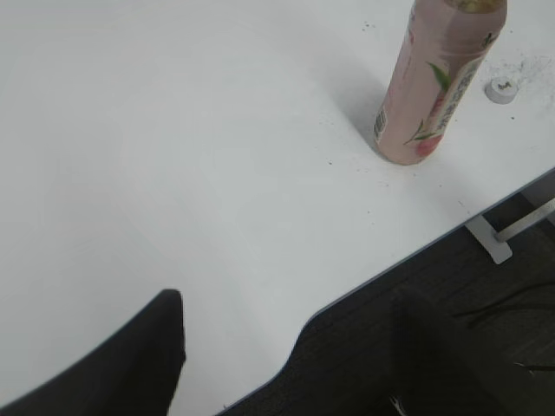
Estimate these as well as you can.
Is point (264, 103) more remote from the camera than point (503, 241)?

no

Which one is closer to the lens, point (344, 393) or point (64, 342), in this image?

point (64, 342)

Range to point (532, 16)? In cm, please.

about 49.2 cm

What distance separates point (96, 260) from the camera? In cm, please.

about 33.3 cm

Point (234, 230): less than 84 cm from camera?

yes

